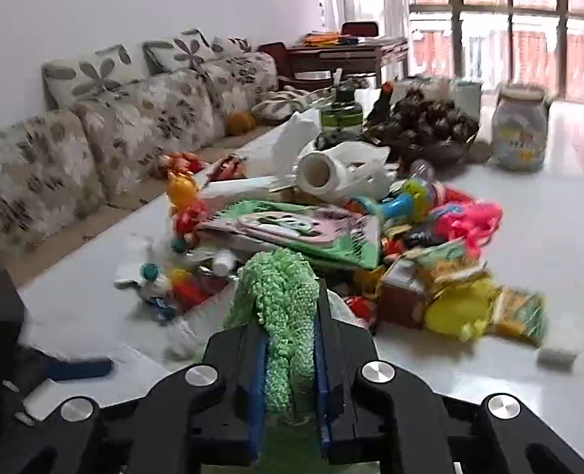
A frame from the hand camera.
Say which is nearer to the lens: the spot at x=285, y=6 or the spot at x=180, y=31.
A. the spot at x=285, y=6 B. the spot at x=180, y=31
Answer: B
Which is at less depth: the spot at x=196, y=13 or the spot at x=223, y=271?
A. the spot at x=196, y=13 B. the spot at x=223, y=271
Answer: B
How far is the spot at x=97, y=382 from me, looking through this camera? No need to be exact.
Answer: 1 foot.
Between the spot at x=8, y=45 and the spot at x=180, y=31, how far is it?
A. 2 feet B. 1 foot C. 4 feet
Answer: C
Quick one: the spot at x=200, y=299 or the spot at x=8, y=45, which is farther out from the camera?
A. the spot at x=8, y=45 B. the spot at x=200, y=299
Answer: A
